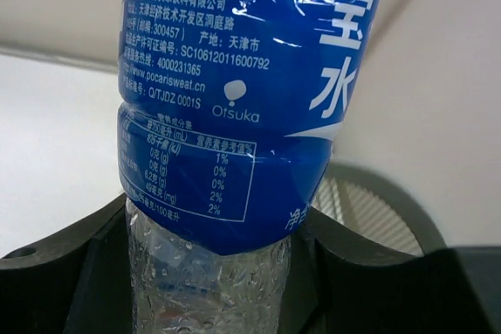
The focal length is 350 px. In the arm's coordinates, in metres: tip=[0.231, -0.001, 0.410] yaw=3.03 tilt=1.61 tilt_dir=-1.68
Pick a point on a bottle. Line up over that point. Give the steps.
Bottle: at (199, 297)
Where the gripper would land: below the image
Gap right in the image ≈ -0.005 m
Gap up in the image ≈ -0.054 m (as if seen from straight overhead; perspective puts the point's pixel above the landing spot)
Image right, in the arm's axes = (cos(yaw), sin(yaw)) = (cos(3.03), sin(3.03)) = (-0.994, 0.111)
Image up, in the arm's axes = (-sin(yaw), cos(yaw)) = (-0.111, -0.994)
Move = gap right × image right + gap up × image up = -0.005 × (-0.994, 0.111) + (-0.054) × (-0.111, -0.994) = (0.011, 0.053) m
Target = tip + move = (0.231, -0.001) + (0.011, 0.053) = (0.242, 0.052) m
Distance to move = √(0.011² + 0.053²) = 0.054 m
Lined up before moving (within 0.02 m)? 0.054 ≥ 0.02, so no
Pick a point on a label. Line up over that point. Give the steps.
Label: at (248, 20)
Where the gripper would land: below the image
Gap right in the image ≈ -0.004 m
Gap up in the image ≈ -0.022 m (as if seen from straight overhead; perspective puts the point's pixel above the landing spot)
Image right, in the arm's axes = (cos(yaw), sin(yaw)) = (cos(3.03), sin(3.03)) = (-0.994, 0.111)
Image up, in the arm's axes = (-sin(yaw), cos(yaw)) = (-0.111, -0.994)
Move = gap right × image right + gap up × image up = -0.004 × (-0.994, 0.111) + (-0.022) × (-0.111, -0.994) = (0.006, 0.021) m
Target = tip + move = (0.231, -0.001) + (0.006, 0.021) = (0.237, 0.020) m
Distance to move = √(0.006² + 0.021²) = 0.022 m
Lined up before moving (within 0.02 m)? 0.022 ≥ 0.02, so no
